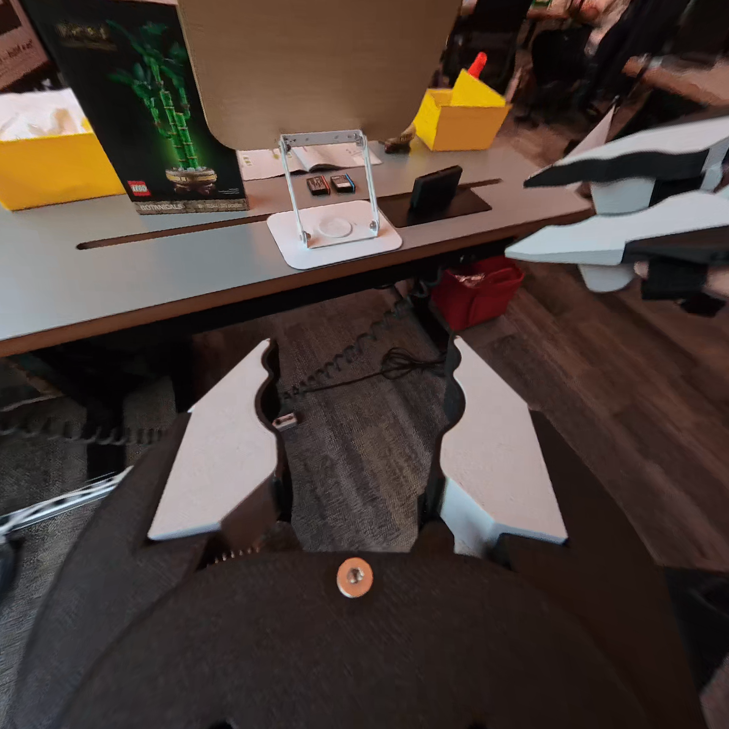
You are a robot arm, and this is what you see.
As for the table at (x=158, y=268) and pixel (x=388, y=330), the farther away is pixel (x=388, y=330).
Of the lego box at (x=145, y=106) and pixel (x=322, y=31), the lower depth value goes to pixel (x=322, y=31).
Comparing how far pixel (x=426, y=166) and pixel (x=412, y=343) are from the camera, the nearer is pixel (x=426, y=166).
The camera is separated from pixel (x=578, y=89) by 295 cm.
